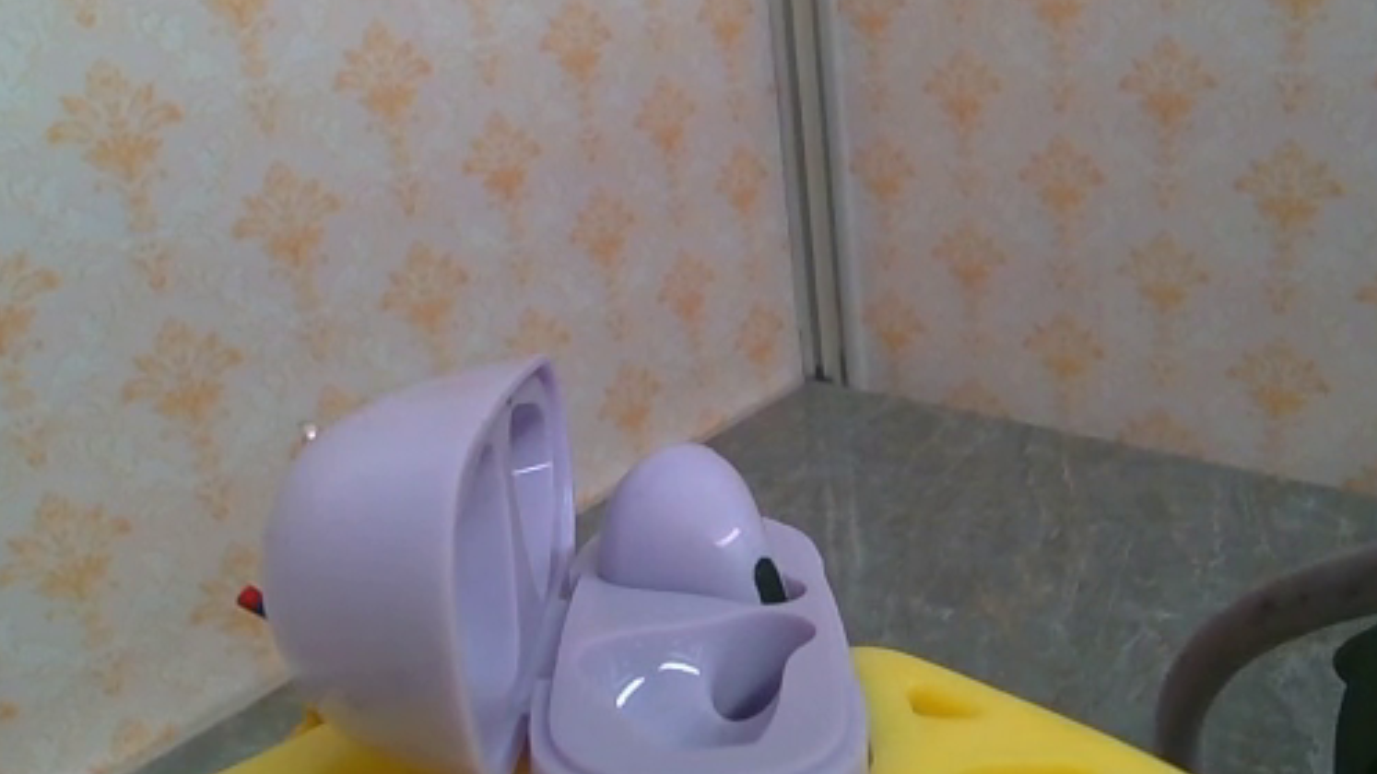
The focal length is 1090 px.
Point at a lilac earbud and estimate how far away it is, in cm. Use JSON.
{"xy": [684, 532], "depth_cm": 8.1}
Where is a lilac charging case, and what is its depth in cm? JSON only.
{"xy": [689, 725], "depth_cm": 6.9}
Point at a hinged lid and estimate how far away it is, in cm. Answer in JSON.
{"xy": [418, 545], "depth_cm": 5.8}
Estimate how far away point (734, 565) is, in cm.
8.0
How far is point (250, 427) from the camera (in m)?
0.564
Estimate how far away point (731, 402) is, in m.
0.844
